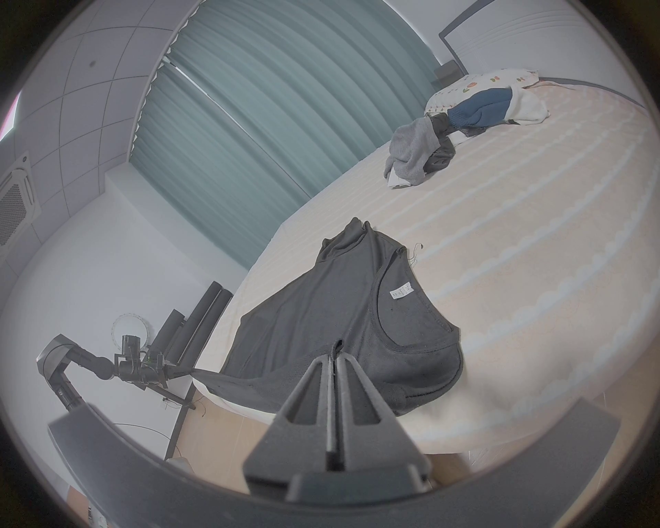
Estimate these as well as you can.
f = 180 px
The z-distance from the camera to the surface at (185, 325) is 1674 millimeters.
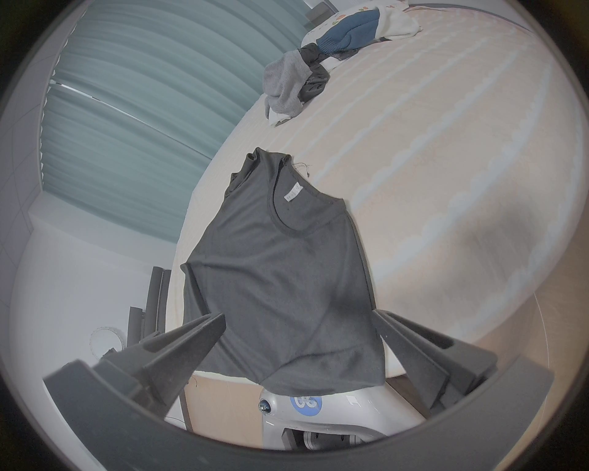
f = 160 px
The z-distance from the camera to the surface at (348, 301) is 129 millimeters.
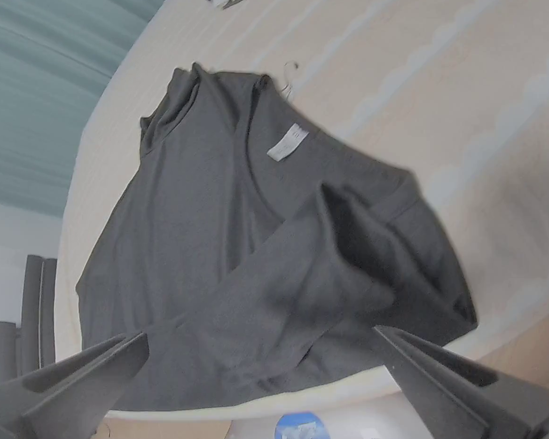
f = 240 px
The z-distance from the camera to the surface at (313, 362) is 135 millimeters.
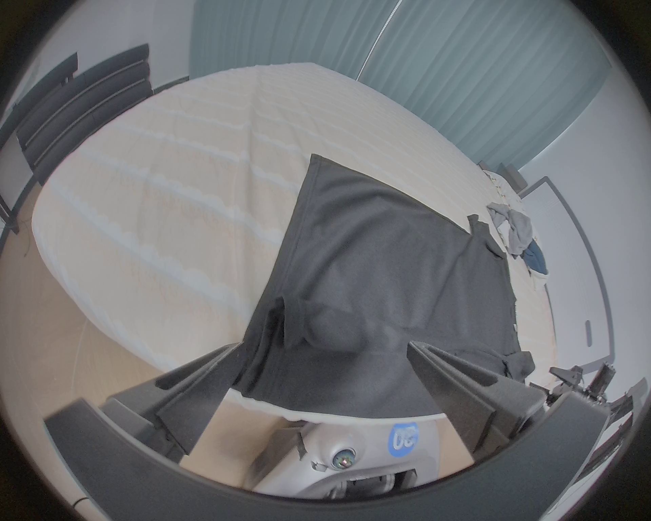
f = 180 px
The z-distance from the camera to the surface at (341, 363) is 135 millimeters.
